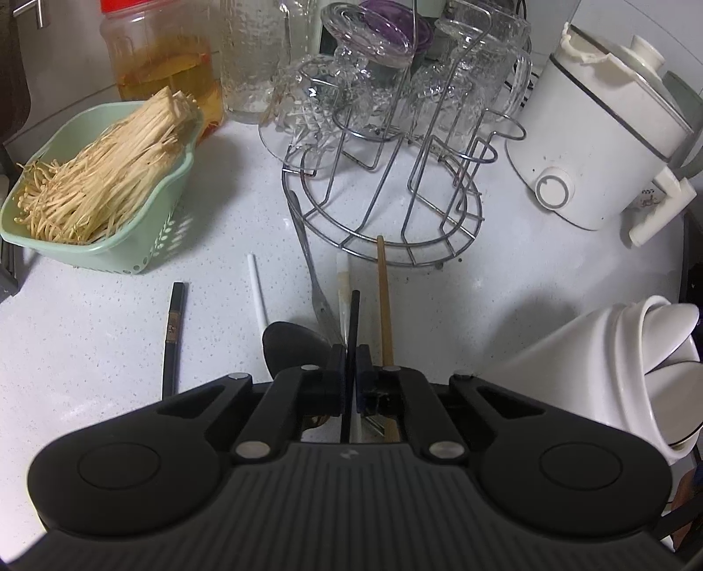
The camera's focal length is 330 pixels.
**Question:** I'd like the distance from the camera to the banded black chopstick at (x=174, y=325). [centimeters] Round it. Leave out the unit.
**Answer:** 17

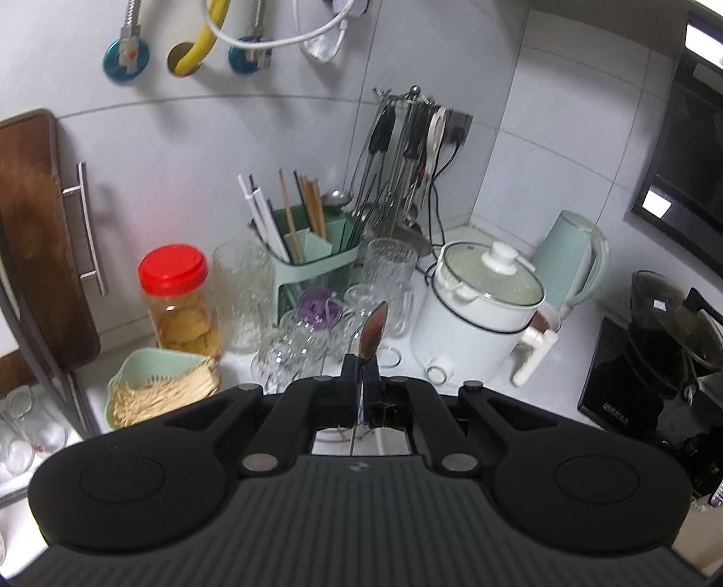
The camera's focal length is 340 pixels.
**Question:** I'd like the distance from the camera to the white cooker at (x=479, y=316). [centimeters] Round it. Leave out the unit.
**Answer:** 43

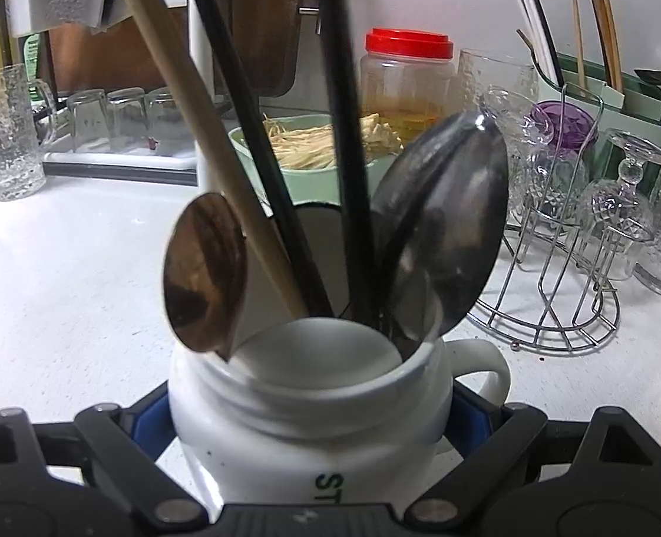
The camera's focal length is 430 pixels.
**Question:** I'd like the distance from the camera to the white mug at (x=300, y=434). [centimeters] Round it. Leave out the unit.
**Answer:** 8

